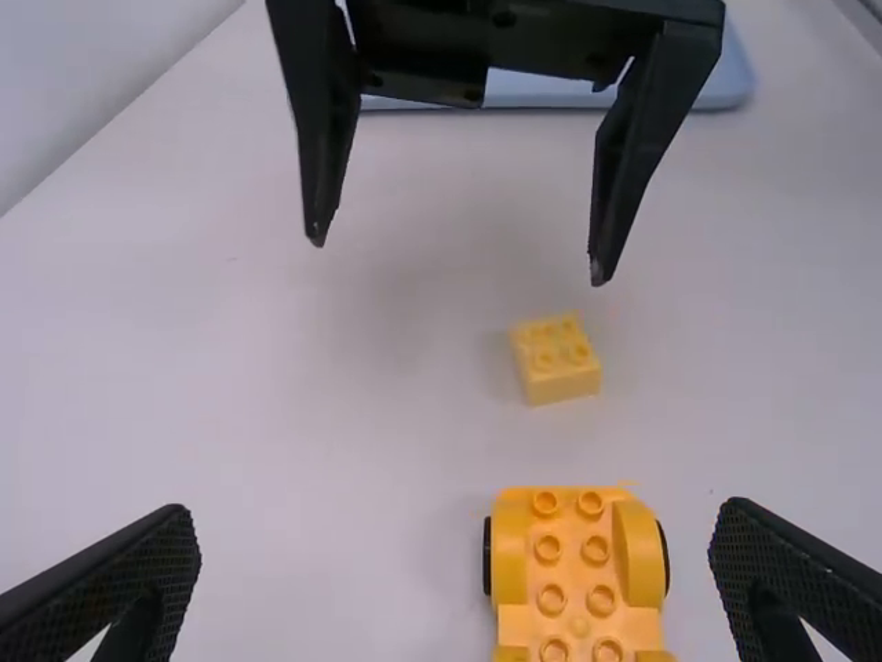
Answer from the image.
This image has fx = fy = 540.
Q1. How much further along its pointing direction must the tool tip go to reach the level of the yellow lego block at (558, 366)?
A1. 13.8 centimeters

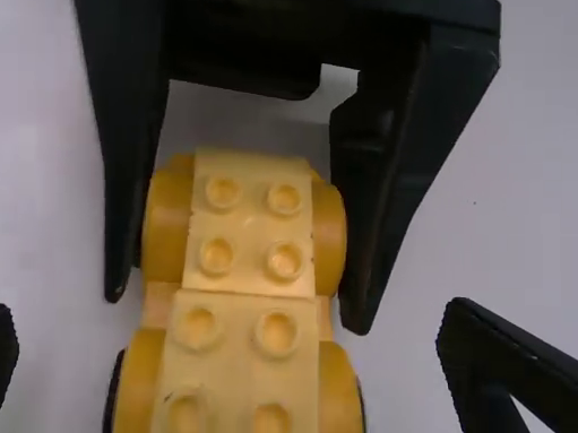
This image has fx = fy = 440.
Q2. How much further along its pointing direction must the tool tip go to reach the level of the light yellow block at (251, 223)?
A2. 2.4 centimeters

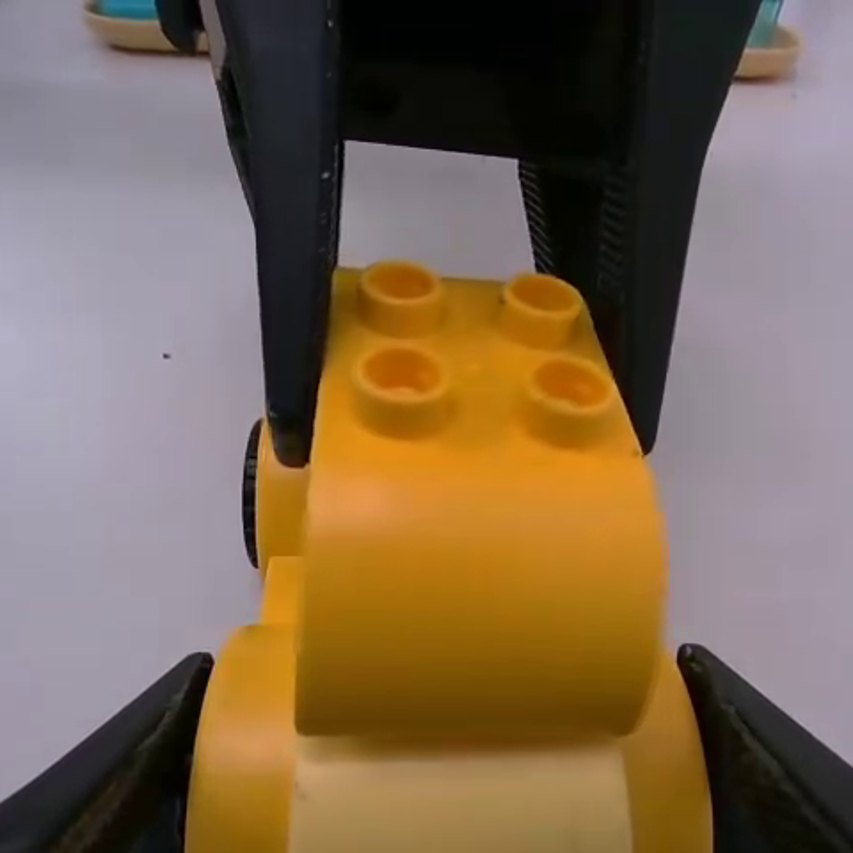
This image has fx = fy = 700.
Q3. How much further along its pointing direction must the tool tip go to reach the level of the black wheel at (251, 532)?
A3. 2.4 centimeters

